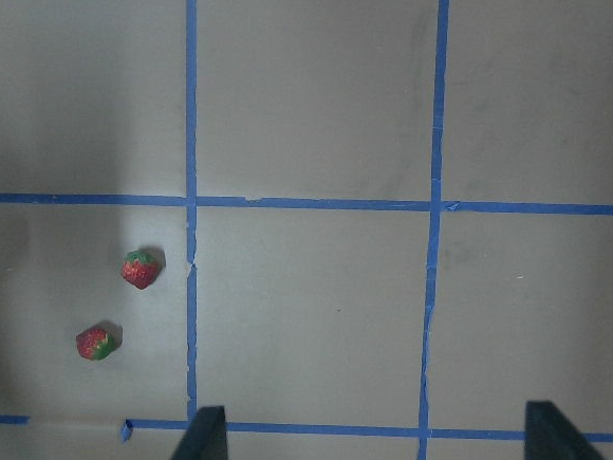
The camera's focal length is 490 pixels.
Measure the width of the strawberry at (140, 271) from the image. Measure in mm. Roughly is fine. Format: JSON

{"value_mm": 34}

